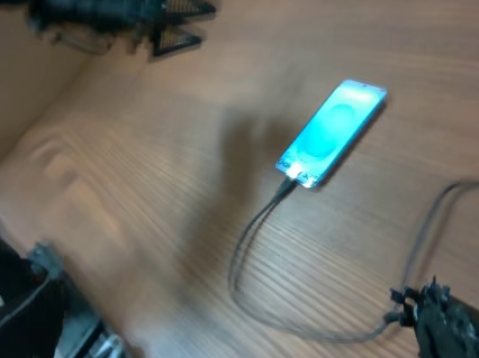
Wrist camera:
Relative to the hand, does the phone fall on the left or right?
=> Pretty sure it's right.
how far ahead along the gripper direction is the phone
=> Roughly 37.1cm.
